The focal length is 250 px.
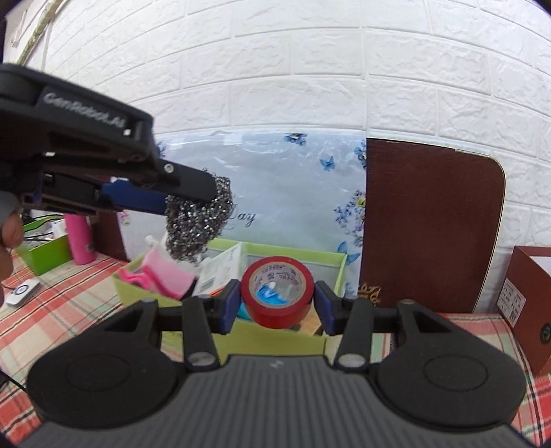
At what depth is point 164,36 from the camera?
0.354m

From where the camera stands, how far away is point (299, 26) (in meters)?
0.292

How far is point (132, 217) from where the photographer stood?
464 millimetres

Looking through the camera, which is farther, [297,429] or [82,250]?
[82,250]

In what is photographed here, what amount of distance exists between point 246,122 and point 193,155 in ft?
0.323

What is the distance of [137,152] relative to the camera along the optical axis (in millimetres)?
84

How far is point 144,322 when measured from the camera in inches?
2.74

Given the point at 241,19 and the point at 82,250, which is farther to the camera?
the point at 82,250

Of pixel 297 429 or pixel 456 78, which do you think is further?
pixel 456 78

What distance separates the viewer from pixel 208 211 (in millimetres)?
154

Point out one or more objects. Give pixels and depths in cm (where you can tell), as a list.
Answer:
- pink bottle [79,241]: 48.5 cm
- scourer [198,220]: 15.3 cm
- brown board [427,224]: 30.1 cm
- plaid cloth [69,310]: 32.2 cm
- red-brown carton [530,296]
- green box [334,265]

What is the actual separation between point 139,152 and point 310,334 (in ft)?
0.607

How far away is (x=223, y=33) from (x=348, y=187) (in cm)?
31.6

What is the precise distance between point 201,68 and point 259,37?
110 millimetres

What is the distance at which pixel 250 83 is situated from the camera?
0.343 meters

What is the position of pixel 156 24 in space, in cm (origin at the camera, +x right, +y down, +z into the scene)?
(-23.5, -39.1, 34.9)

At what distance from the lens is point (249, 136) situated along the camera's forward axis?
34.9 centimetres

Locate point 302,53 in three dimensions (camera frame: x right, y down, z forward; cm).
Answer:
(3.7, -24.0, 30.6)
